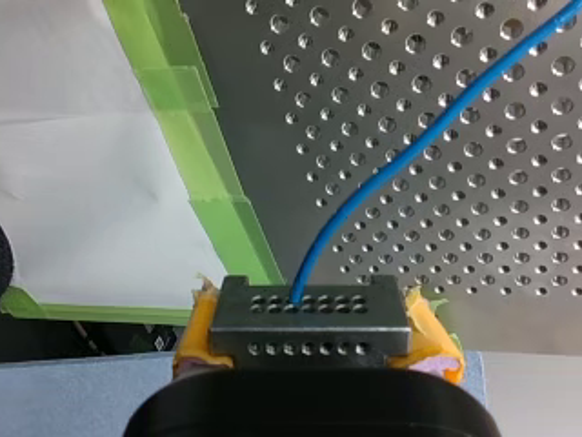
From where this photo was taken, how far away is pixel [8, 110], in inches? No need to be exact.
15 inches

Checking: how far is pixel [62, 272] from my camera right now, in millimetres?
489 millimetres

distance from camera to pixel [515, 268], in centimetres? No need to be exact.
33 centimetres

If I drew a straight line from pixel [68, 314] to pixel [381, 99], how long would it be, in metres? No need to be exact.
0.40 metres

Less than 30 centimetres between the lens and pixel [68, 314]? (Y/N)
N

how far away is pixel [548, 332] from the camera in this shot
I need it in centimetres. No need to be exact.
36 centimetres

